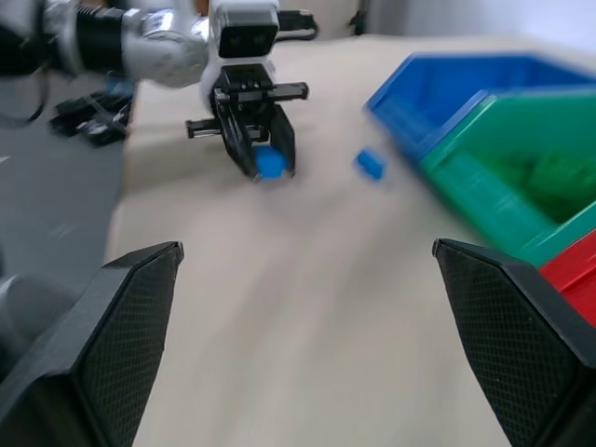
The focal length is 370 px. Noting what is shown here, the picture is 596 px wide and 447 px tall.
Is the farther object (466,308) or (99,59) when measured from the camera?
(99,59)

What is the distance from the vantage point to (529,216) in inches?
8.05

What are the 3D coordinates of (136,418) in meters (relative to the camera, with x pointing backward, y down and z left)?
(-0.071, 0.038, 0.030)

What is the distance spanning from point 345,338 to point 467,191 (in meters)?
0.130

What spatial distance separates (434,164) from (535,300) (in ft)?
0.705

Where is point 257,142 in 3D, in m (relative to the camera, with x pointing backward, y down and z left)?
(-0.337, -0.072, 0.032)

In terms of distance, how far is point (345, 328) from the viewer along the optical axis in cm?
19.4

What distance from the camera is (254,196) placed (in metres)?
0.286

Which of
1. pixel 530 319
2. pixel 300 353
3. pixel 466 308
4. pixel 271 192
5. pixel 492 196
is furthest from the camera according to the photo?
pixel 271 192

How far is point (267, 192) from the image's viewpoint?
0.291 m

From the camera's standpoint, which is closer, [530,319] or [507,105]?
[530,319]

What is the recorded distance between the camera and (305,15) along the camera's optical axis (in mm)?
325

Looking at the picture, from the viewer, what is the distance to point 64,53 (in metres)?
0.307

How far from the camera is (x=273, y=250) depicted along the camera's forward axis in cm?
24.0

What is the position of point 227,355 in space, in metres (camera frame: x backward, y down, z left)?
(-0.179, 0.065, 0.032)

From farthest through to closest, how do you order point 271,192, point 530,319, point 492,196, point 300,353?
point 271,192 > point 492,196 > point 300,353 > point 530,319

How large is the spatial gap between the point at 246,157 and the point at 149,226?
88 mm

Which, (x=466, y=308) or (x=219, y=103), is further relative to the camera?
(x=219, y=103)

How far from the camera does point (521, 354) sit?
67mm

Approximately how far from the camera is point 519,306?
0.067 metres

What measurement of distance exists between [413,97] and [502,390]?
339 mm

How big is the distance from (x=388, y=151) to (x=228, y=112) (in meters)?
0.153

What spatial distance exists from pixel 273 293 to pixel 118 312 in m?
0.149
